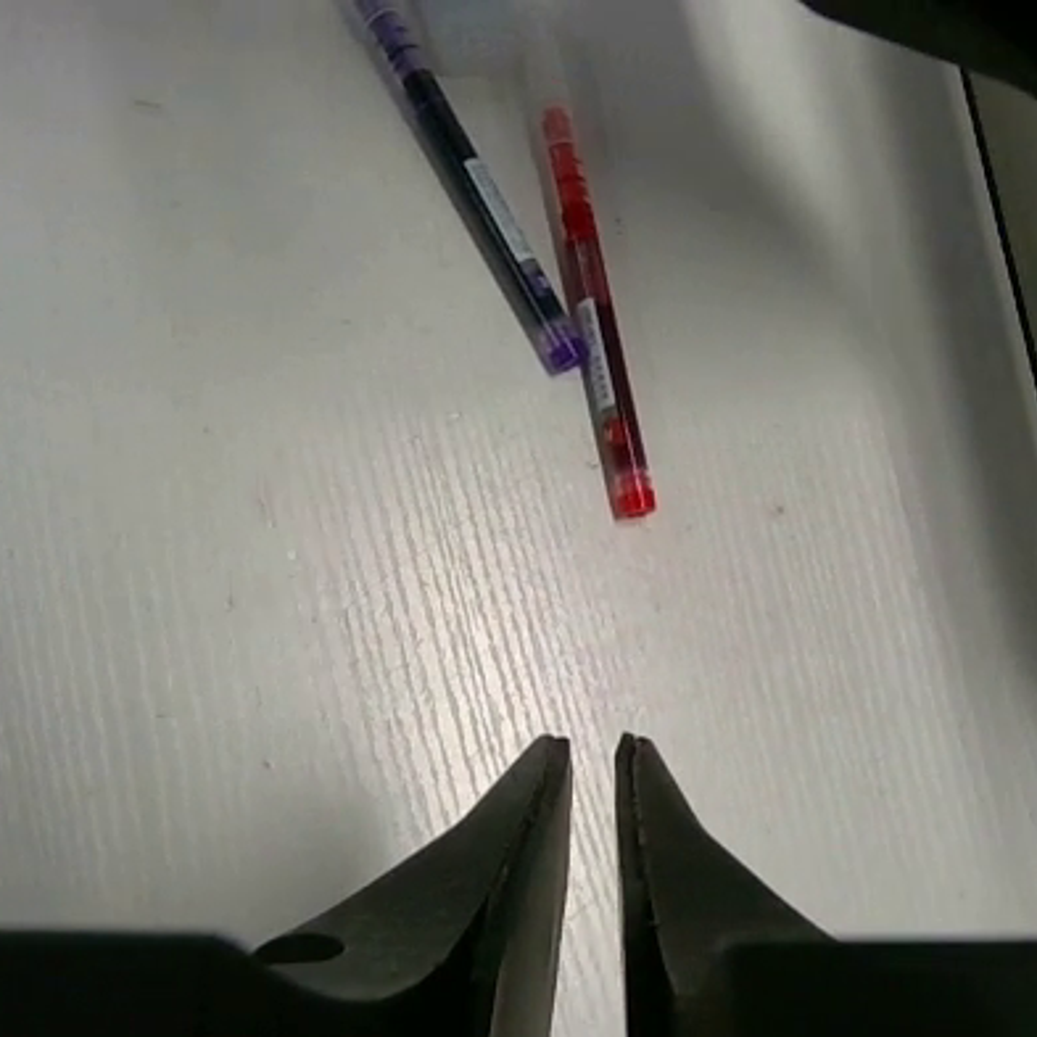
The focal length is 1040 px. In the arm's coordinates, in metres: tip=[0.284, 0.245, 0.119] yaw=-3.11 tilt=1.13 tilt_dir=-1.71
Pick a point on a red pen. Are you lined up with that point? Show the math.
Red pen: at (579, 238)
Spot straight below the gripper: (462, 805)
Error right in the picture ≈ 0.023 m
Error up in the picture ≈ 0.148 m
Picture right, in the arm's axes = (cos(yaw), sin(yaw)) = (cos(-3.11), sin(-3.11)) = (-1.000, -0.032)
Picture up, in the arm's axes = (-sin(yaw), cos(yaw)) = (0.032, -1.000)
Move = error right · picture right + error up · picture up = 0.023 · (-1.000, -0.032) + 0.148 · (0.032, -1.000) = (-0.018, -0.149) m
Goal = tip + move = (0.284, 0.245) + (-0.018, -0.149) = (0.266, 0.096) m
Distance to move = √((-0.018)² + (-0.149)²) = 0.150 m
Lined up (within 0.02 m)? 0.150 ≥ 0.02, so no
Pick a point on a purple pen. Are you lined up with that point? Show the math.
Purple pen: at (497, 236)
Spot straight below the gripper: (462, 805)
Error right in the picture ≈ 0.001 m
Error up in the picture ≈ 0.144 m
Picture right, in the arm's axes = (cos(yaw), sin(yaw)) = (cos(-3.11), sin(-3.11)) = (-1.000, -0.032)
Picture up, in the arm's axes = (-sin(yaw), cos(yaw)) = (0.032, -1.000)
Move = error right · picture right + error up · picture up = 0.001 · (-1.000, -0.032) + 0.144 · (0.032, -1.000) = (0.004, -0.144) m
Goal = tip + move = (0.284, 0.245) + (0.004, -0.144) = (0.288, 0.101) m
Distance to move = √(0.004² + (-0.144)²) = 0.144 m
Lined up (within 0.02 m)? 0.144 ≥ 0.02, so no
